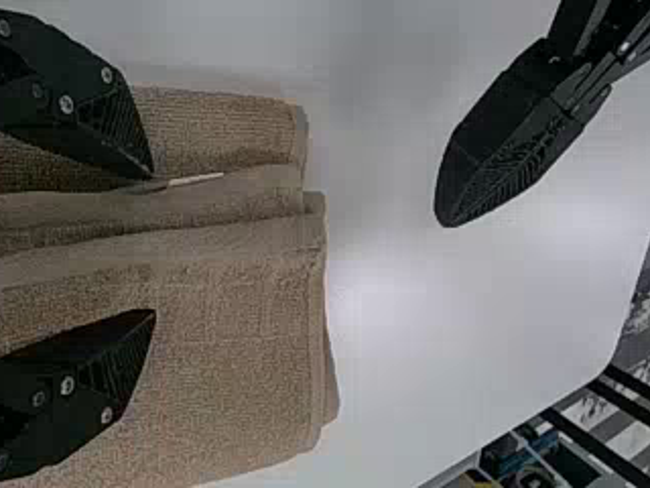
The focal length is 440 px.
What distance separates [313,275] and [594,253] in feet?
1.22

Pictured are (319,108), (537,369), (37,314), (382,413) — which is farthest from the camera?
(537,369)

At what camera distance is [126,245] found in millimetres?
200

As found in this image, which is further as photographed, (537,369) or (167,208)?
(537,369)

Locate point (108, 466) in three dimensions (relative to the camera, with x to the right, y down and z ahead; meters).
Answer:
(-0.112, 0.116, 0.224)

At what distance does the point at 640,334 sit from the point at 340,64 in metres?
3.44

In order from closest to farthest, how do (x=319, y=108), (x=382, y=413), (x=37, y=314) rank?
1. (x=37, y=314)
2. (x=319, y=108)
3. (x=382, y=413)

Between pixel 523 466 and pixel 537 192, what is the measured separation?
91.10 inches

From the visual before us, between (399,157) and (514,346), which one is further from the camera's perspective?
(514,346)

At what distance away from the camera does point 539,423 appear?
2.44 meters

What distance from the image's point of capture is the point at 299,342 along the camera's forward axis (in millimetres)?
265

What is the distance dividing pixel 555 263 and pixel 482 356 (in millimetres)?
119

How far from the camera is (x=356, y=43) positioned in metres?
0.26

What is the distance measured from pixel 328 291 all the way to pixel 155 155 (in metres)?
0.15

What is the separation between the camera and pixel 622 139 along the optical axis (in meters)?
0.43

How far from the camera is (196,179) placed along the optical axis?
0.22 m

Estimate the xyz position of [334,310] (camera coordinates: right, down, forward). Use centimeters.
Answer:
(0.6, 4.8, 32.0)

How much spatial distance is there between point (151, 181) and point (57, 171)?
0.04 m

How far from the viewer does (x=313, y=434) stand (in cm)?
27.8

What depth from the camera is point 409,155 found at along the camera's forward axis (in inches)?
11.97

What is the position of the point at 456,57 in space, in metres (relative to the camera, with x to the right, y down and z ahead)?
(0.087, -0.124, 0.295)

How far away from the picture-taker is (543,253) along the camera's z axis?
16.93 inches

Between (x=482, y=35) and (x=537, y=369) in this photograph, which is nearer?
(x=482, y=35)
